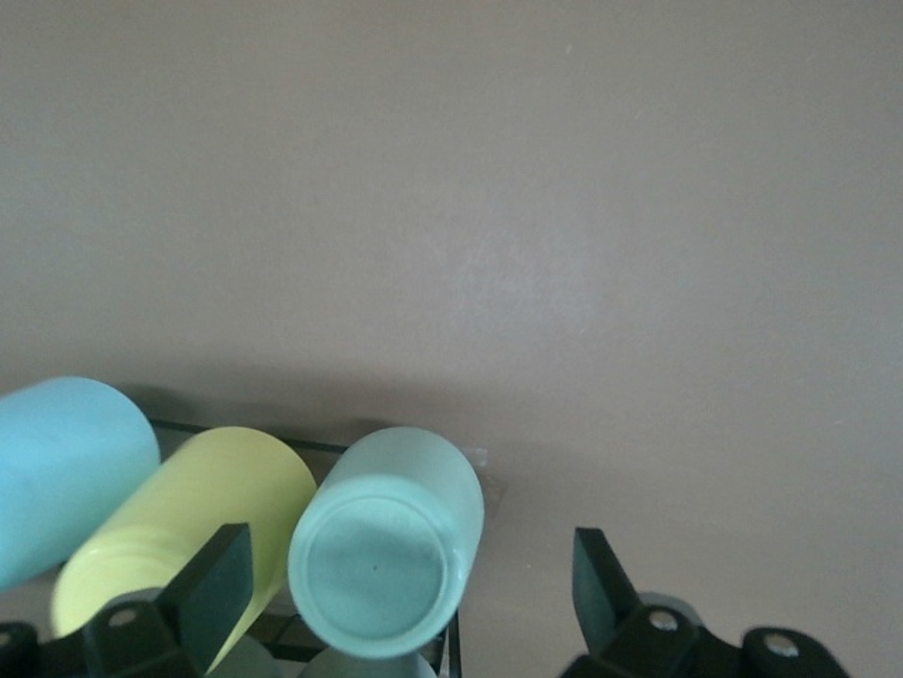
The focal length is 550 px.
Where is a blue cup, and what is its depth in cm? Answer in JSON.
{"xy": [64, 473], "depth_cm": 19.7}
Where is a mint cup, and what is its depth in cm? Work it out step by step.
Pixel: (388, 543)
Edge pixels: (304, 511), (471, 574)
Apparent size = sqrt((471 - 304)^2 + (574 - 511)^2) = 178 px
True size: about 6.1 cm
Depth = focal length * true size / apparent size = 550 * 6.1 / 178 = 18.8 cm
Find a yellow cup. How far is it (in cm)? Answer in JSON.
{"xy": [191, 524], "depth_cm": 17.9}
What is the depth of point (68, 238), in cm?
31.6
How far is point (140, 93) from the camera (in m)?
0.315
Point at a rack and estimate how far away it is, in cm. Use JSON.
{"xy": [455, 657], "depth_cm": 32.1}
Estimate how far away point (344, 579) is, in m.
0.182
